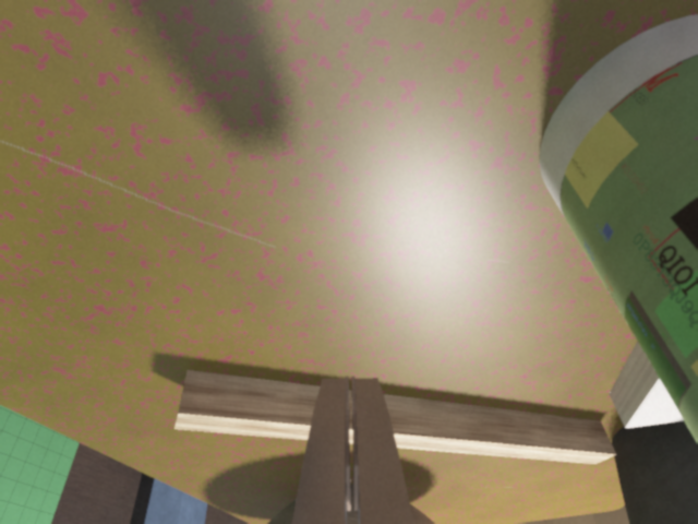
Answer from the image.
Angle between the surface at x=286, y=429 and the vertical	89 deg
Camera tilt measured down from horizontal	42 deg
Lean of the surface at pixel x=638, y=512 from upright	9 deg
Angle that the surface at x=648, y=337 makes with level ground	90 deg
